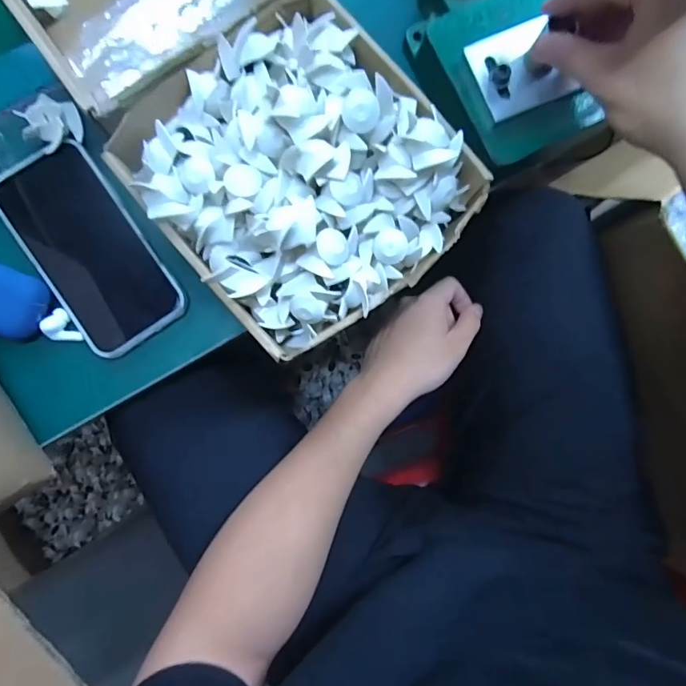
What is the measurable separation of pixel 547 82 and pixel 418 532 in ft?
1.352

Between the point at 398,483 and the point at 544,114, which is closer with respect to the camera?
the point at 544,114

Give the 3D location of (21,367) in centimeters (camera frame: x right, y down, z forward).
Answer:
(-25.2, 2.0, 35.6)

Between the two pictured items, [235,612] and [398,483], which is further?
[398,483]

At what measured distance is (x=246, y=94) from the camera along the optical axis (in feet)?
0.985

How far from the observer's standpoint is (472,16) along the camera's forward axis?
0.355 m

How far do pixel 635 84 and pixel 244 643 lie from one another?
1.500 feet

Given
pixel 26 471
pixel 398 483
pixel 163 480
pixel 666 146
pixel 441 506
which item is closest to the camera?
pixel 666 146

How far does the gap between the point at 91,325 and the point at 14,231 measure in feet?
0.316

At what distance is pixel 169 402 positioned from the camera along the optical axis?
42.7cm

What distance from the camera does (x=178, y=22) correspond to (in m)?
0.389

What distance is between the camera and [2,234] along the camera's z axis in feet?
1.185

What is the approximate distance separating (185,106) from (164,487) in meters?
0.324

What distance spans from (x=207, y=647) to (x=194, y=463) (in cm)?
16.3

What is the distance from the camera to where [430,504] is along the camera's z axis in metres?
0.507

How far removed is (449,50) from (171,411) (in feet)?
1.273

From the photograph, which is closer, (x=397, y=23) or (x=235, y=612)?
(x=235, y=612)

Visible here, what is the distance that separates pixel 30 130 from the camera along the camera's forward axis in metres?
0.353

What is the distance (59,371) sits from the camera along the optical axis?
364 millimetres

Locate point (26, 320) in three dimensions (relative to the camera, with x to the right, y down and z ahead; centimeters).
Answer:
(-24.2, -1.7, 34.6)

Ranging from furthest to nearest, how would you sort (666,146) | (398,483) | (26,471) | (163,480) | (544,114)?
1. (398,483)
2. (163,480)
3. (544,114)
4. (26,471)
5. (666,146)

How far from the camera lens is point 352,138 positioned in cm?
29.9

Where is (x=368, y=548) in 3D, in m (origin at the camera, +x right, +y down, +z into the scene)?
(0.025, 0.203, 0.445)
